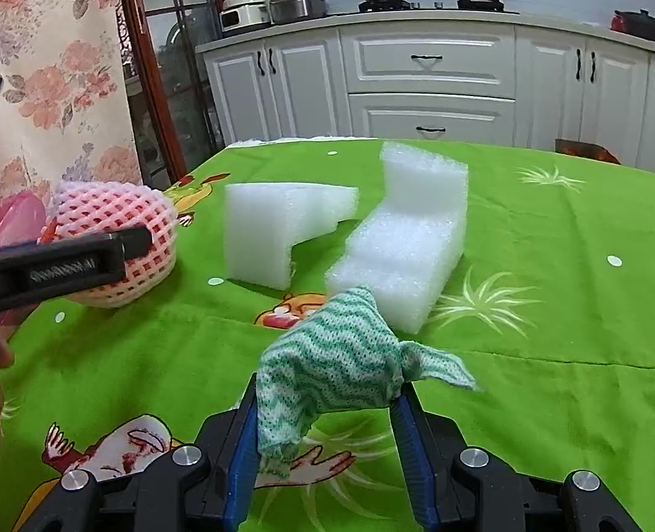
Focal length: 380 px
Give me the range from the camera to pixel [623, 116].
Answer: 1.110 m or so.
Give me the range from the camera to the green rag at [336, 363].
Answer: 0.103 m or so.
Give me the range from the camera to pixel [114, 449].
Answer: 0.152 m or so.
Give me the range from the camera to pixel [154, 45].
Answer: 1.639 m or so.
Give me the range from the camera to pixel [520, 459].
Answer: 0.122 m or so.
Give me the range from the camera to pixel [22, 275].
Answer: 0.109 m or so.
